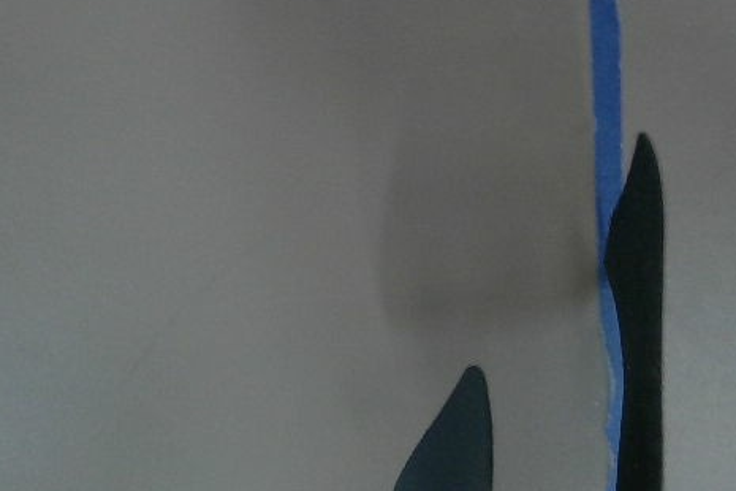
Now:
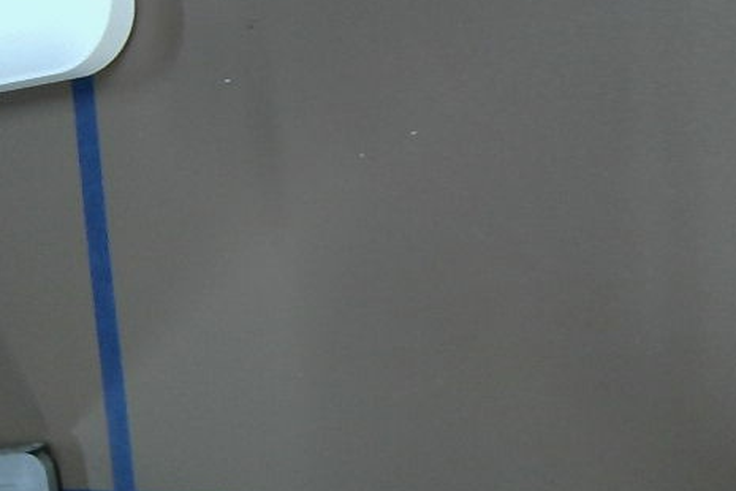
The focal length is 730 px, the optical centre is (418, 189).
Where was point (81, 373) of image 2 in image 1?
out of view
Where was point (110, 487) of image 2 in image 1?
out of view
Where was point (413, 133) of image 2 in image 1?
out of view
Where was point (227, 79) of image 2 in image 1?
out of view
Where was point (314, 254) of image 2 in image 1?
out of view
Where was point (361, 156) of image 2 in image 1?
out of view
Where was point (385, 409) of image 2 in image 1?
out of view
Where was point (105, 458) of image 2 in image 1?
out of view
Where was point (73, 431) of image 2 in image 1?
out of view
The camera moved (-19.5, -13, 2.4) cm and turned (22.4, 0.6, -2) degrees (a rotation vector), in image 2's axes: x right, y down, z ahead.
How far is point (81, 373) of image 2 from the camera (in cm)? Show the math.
In image 1: out of view, so can't triangulate
Estimated depth ≈ 30.7 cm
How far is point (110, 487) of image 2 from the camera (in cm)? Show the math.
In image 1: out of view, so can't triangulate
Estimated depth ≈ 30.9 cm
